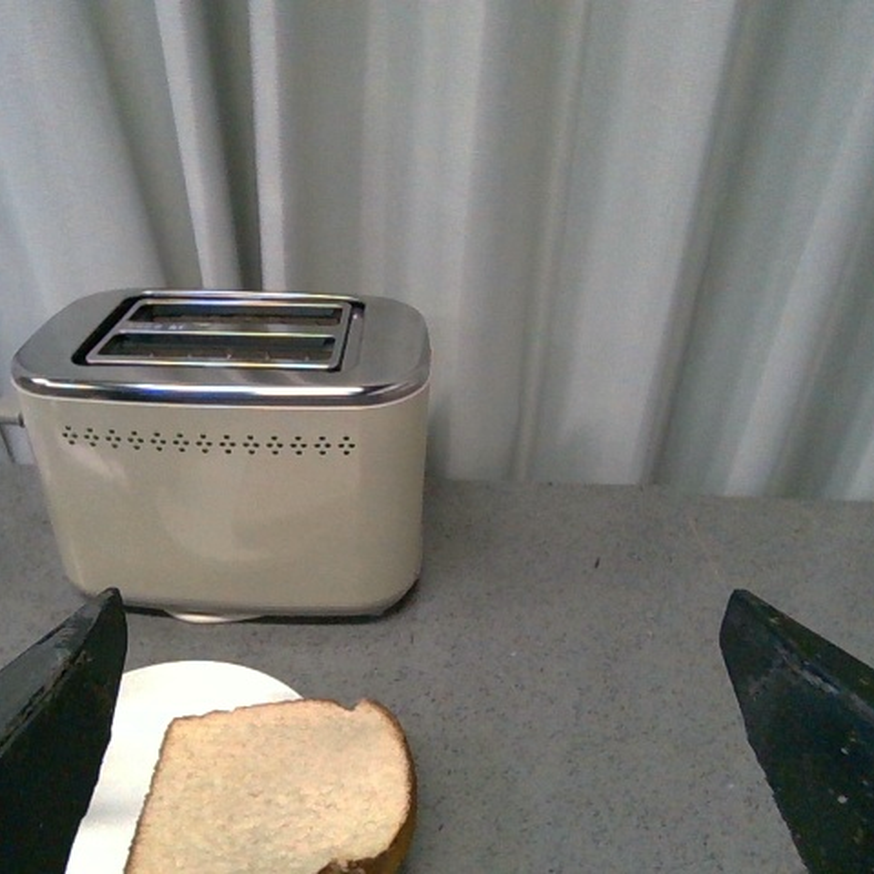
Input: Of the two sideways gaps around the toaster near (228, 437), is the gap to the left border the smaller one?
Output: Yes
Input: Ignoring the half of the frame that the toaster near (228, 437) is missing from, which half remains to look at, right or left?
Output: Left
